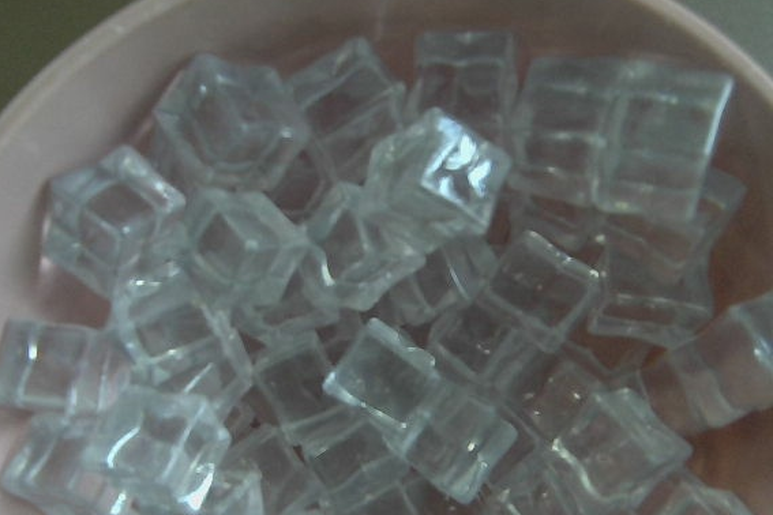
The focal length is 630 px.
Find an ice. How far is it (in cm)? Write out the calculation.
Location: (62, 368)
Opposite edges: (56, 410), (63, 324)
Span in pixels = √((63 − 56)² + (410 − 324)²) = 86 px
True span ≈ 2.0 cm
Distance = focal length × true span / span in pixels = 630 × 2.0 / 86 = 14.7 cm
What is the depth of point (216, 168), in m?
0.144
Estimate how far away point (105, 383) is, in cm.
14.9
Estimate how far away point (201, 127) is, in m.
0.138
